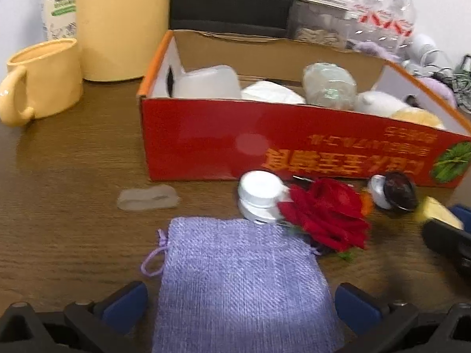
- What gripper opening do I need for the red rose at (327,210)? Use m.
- That'd be about 0.058m.
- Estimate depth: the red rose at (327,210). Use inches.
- 6.7in or so.
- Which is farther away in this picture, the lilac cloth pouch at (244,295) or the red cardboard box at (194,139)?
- It's the red cardboard box.
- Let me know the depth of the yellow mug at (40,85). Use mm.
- It's 253mm away.
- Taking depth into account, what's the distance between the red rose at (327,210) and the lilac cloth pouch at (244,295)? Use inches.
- Roughly 2.7in.
